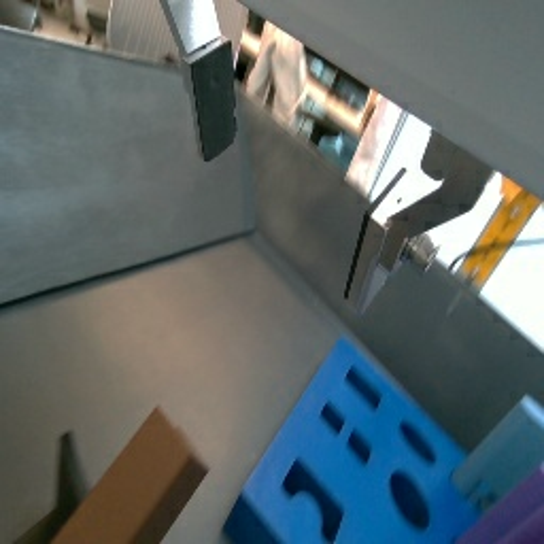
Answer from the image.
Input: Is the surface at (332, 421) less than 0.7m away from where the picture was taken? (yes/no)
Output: yes
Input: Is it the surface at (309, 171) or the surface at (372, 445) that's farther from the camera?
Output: Of the surface at (309, 171) and the surface at (372, 445), the one farther from the camera is the surface at (309, 171).
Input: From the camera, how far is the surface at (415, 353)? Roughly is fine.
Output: The distance from the camera to the surface at (415, 353) comes out to 0.49m.
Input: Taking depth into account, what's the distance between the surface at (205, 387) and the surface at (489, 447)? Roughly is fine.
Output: The direct distance between the surface at (205, 387) and the surface at (489, 447) works out to 0.29m.
